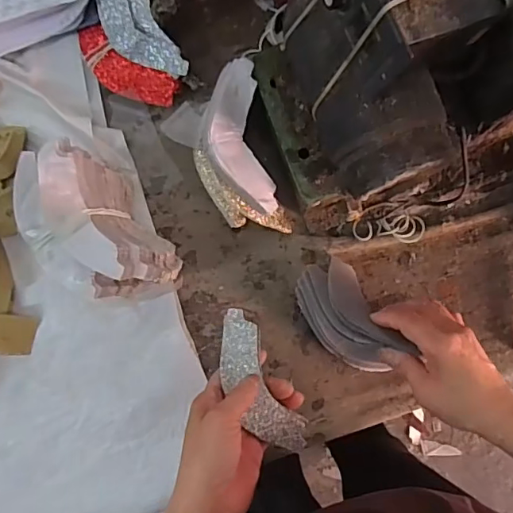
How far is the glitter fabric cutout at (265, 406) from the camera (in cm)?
42.7
